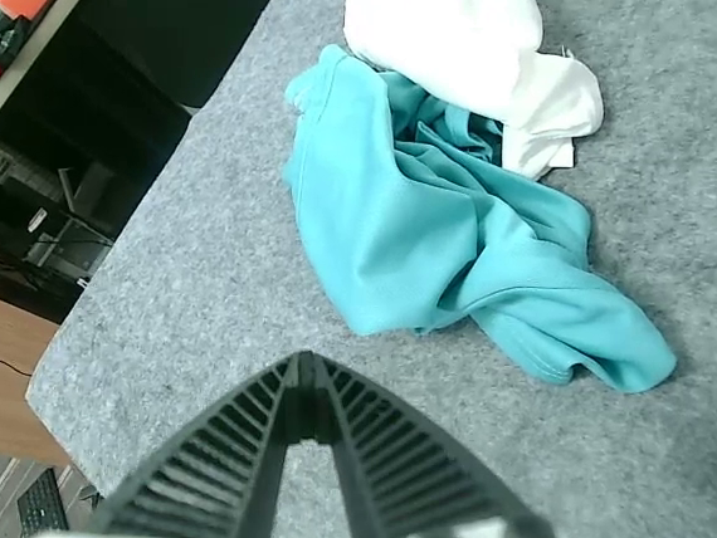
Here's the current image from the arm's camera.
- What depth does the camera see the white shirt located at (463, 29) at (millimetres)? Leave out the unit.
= 287
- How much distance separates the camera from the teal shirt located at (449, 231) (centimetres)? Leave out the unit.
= 24.3
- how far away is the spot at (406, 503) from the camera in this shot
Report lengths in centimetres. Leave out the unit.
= 8.5
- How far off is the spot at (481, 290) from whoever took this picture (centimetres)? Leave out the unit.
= 23.4
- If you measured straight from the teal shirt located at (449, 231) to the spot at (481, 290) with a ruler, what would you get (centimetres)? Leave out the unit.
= 2.9
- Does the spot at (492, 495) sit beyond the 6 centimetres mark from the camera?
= yes
